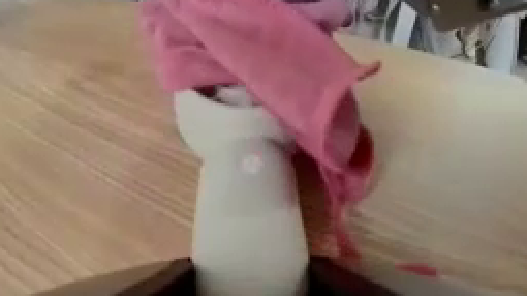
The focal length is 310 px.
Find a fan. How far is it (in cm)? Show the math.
Location: (246, 230)
Opposite edges: (195, 217), (297, 206)
Span in the image = sqrt((297 - 195)^2 + (217 - 206)^2) = 103 px
Physical span: about 3.7 cm
Distance from the camera = focal length * physical span / span in the image = 310 * 3.7 / 103 = 11.1 cm
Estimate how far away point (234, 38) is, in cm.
12.7
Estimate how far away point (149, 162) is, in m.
0.17
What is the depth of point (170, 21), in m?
0.14
